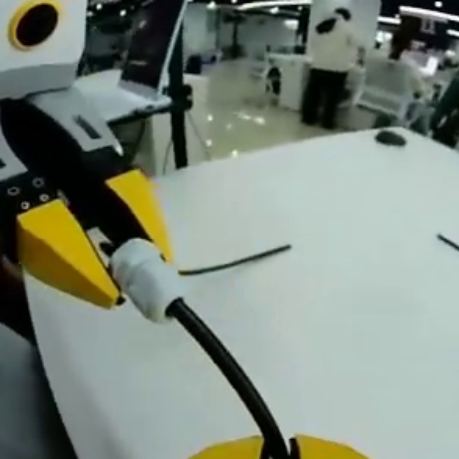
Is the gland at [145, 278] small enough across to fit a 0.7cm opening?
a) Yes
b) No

b)

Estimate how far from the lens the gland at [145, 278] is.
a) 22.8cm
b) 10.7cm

b)

